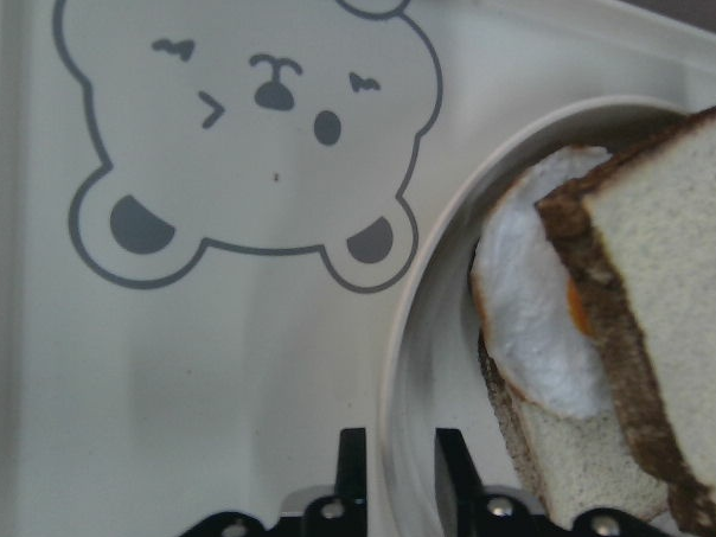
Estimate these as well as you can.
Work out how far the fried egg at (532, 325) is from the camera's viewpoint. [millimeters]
185 millimeters
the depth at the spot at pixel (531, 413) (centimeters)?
19.1 centimeters
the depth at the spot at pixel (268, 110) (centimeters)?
17.7 centimeters
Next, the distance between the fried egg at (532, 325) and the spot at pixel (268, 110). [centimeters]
11.3 centimeters
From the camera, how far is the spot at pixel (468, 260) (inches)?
7.8 inches
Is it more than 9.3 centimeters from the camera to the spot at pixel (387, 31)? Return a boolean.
true
